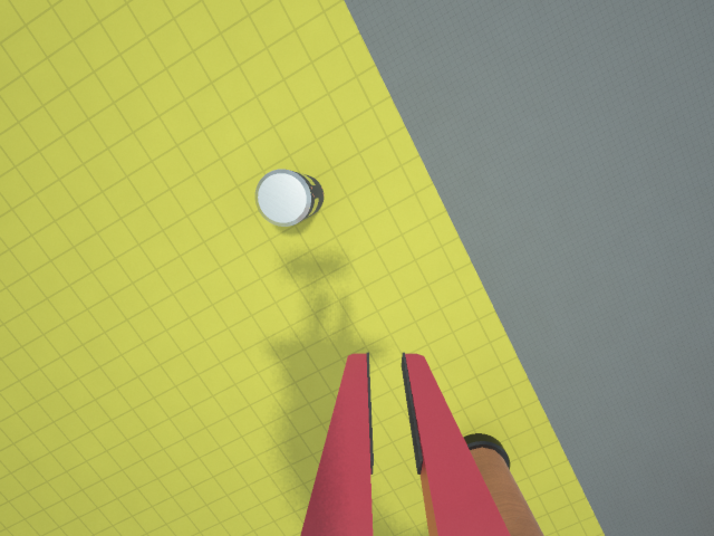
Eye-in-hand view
* **est. distance the can at (288, 197) to the spot at pixel (277, 135):** 6.2 inches.
* **the spot at pixel (653, 279) vs the can at (288, 197) nearer:** The can at (288, 197).
* **the spot at pixel (277, 135) depth from viewpoint:** 17.3 inches.
* **spatial distance the spot at pixel (263, 161) to the spot at pixel (469, 420):** 18.6 inches.
* **the spot at pixel (409, 87) vs the spot at pixel (469, 420) closest:** The spot at pixel (469, 420).
* **the spot at pixel (533, 288) camera range:** 45.0 inches.
